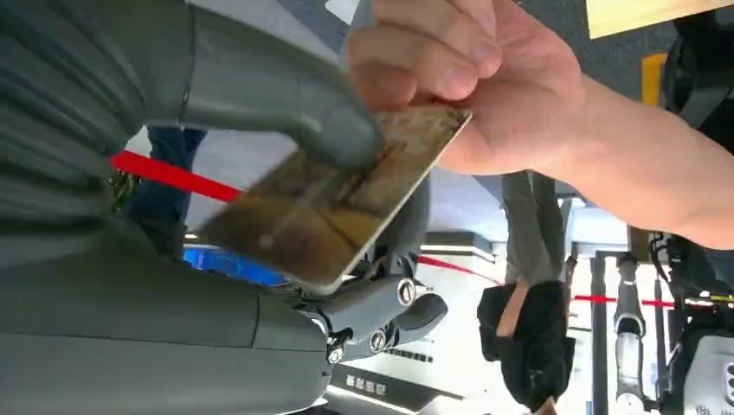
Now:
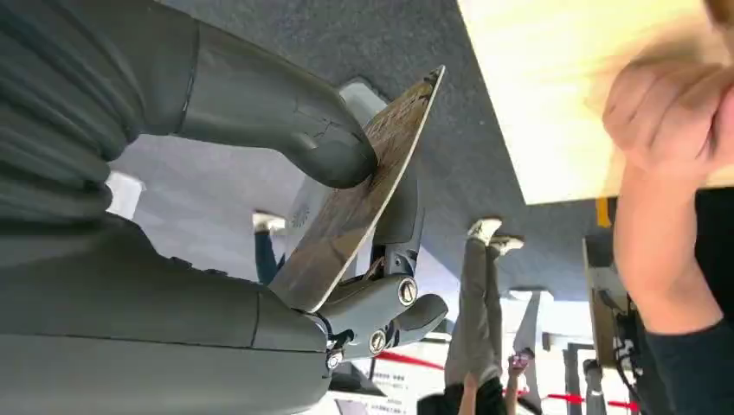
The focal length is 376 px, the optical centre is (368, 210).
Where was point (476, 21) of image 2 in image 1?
out of view
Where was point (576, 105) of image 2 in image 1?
out of view
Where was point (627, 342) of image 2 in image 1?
[666, 233]
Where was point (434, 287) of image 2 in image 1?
[461, 199]
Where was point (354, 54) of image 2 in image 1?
out of view
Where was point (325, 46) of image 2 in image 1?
out of view
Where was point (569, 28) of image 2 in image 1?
out of view
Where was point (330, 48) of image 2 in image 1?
out of view
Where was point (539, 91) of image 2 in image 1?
out of view
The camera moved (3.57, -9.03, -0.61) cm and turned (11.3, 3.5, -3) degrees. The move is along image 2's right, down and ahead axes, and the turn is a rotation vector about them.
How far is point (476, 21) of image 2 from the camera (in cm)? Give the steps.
In image 1: out of view, so can't triangulate
Depth by eye ~ 27.7 cm
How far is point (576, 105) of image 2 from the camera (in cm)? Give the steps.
In image 1: out of view, so can't triangulate
Depth by eye ~ 33.7 cm
